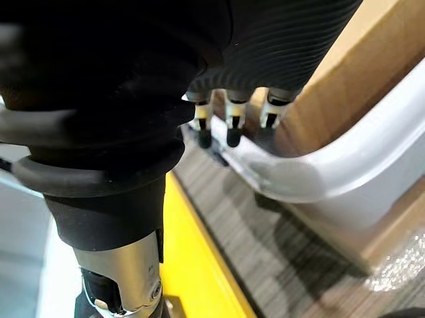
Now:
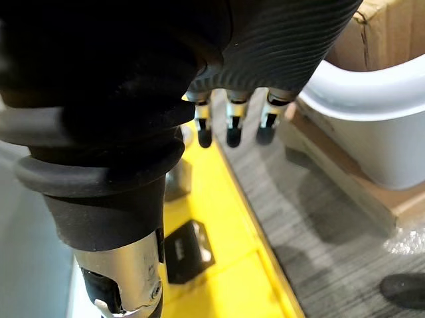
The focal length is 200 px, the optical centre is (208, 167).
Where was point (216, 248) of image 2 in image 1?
out of view
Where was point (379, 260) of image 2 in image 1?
[365, 301]
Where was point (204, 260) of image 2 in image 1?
out of view
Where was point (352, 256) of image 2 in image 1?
[340, 302]
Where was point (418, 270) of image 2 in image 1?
[404, 306]
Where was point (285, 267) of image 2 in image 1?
out of view
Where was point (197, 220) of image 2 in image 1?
[173, 292]
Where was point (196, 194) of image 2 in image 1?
[170, 260]
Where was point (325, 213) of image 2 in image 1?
[304, 258]
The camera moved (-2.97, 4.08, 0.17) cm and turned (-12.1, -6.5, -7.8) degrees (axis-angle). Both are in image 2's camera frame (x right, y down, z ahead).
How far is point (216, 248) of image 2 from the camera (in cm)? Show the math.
Match in image 1: out of view, so can't triangulate
Depth by eye ≈ 47.9 cm
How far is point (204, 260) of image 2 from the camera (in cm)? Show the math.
Match in image 1: out of view, so can't triangulate
Depth by eye ≈ 46.6 cm
